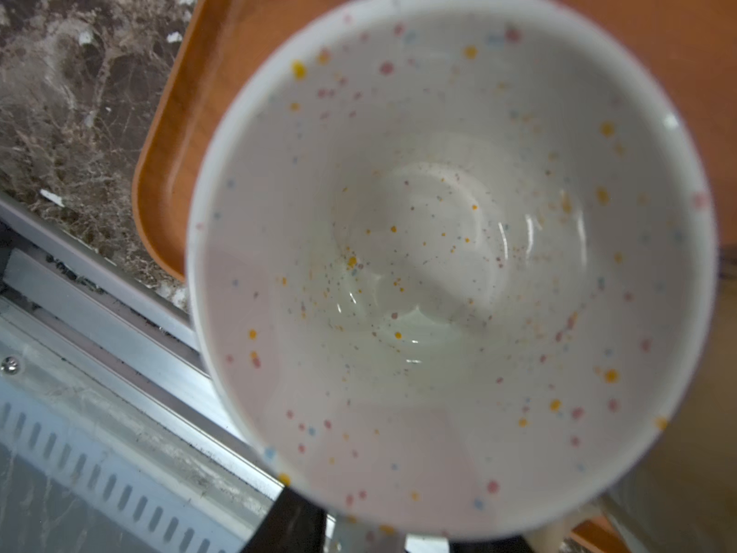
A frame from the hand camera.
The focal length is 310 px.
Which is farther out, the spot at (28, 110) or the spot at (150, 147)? The spot at (28, 110).
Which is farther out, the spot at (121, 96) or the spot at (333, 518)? The spot at (121, 96).
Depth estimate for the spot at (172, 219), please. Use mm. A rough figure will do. Approximately 164 mm.
